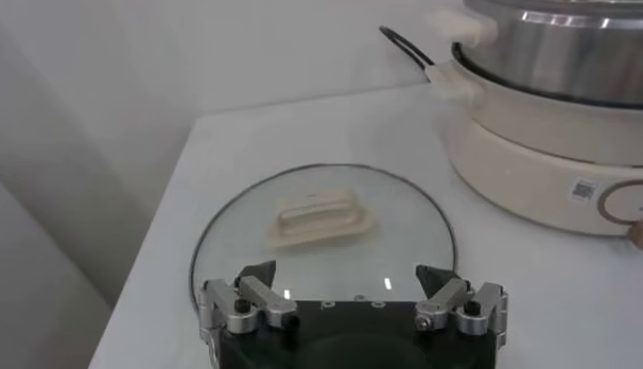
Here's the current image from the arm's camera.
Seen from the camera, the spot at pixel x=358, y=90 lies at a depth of 658 millimetres.
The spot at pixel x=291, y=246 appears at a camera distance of 371 millimetres.
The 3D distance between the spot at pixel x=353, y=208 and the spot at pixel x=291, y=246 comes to 80 millimetres.
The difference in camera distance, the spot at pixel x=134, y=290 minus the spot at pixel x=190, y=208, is -95 millimetres.
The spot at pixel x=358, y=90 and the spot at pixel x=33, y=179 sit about 658 millimetres from each other.
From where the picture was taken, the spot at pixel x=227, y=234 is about 400 millimetres away.
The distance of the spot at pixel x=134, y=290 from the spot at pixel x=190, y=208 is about 125 millimetres.
